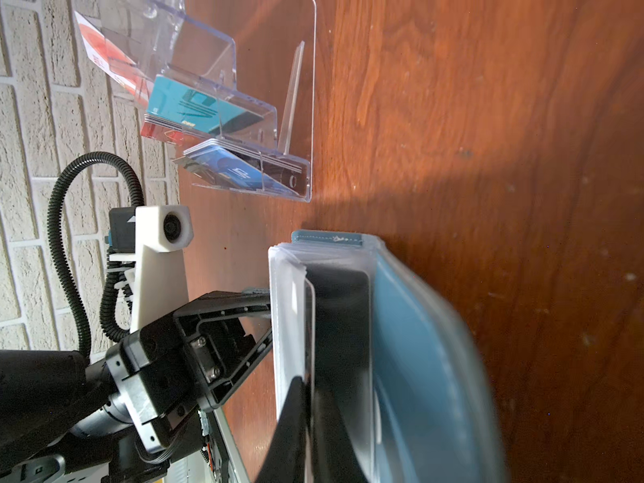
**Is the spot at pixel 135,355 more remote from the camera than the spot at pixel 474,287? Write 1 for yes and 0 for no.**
1

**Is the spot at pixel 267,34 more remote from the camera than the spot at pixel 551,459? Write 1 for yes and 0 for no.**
1

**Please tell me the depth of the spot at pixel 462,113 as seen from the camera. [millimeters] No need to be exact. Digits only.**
90

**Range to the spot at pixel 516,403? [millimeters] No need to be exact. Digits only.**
85

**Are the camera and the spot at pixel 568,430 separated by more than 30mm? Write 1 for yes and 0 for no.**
1

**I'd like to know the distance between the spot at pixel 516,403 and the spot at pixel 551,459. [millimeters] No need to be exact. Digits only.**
14

